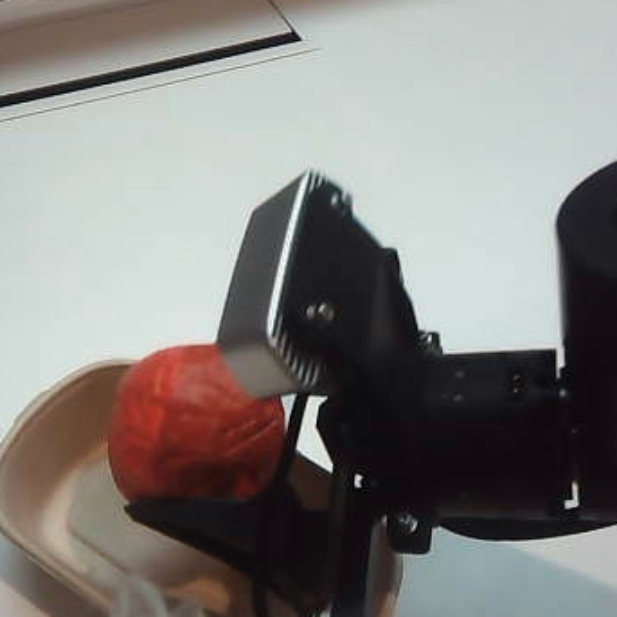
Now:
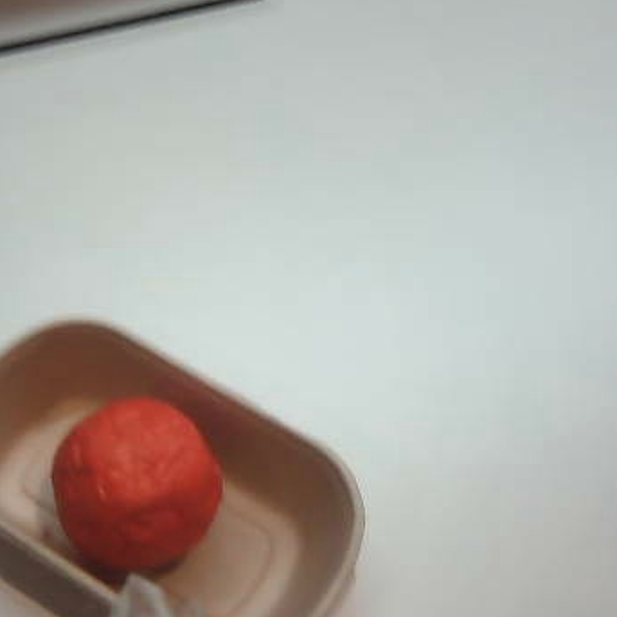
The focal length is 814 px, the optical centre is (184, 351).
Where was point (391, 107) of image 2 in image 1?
[427, 150]
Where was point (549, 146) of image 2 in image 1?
hidden
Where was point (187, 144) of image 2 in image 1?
[227, 186]
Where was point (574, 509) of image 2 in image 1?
[610, 559]
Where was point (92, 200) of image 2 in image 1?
[135, 241]
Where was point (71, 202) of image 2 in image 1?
[114, 243]
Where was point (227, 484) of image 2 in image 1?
hidden
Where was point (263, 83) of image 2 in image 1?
[302, 126]
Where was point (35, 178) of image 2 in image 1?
[79, 219]
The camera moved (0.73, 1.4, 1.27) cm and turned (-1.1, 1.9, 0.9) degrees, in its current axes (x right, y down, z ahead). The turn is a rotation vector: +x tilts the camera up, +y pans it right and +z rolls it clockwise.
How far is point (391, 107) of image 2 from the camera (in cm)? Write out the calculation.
Same point in image 1: (427, 150)
Lens distortion: small
Without the rotation = (427, 150) rotated by (1.1, -1.9, -0.9) degrees = (396, 132)
Disparity in y = 132 - 107 = 25 px
Pixels from centre = 132 - 351 = -219 px
Depth = (focal length * move down - pixels from centre * move ahead) / disparity = (814 * 1.4 - (-219) * 1.27) / 25 = (1139.6 - (-278.13)) / 25 = 1417.73 / 25 = 56.7 cm
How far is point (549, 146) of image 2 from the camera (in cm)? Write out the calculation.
Same point in image 1: hidden, so can't triangulate
Estimated depth ~ 55.7 cm
